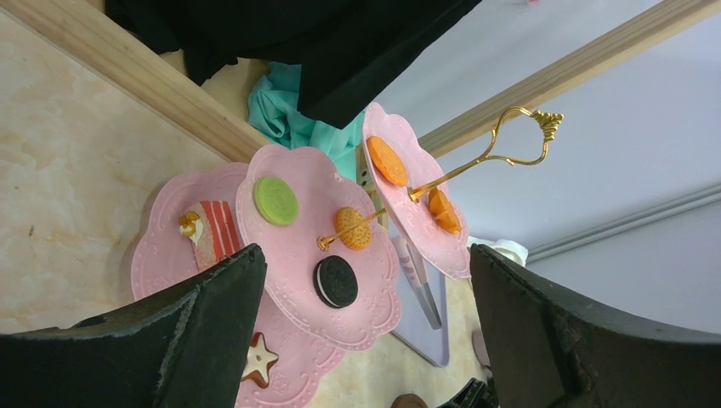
Between the green round at (276, 201) and the pink three-tier stand at (383, 297), the distance is 0.146 m.
The distance from the camera to the green round at (276, 201) comes out to 0.310 m.
In this image, the depth of the pink three-tier stand at (383, 297) is roughly 0.368 m.
A straight line from the black round at (337, 281) to the point at (205, 159) would be 0.214 m long.
Seen from the camera, the black round at (337, 281) lies at a depth of 0.317 m.
The distance from the camera to the brown star at (258, 359) is 0.342 m.
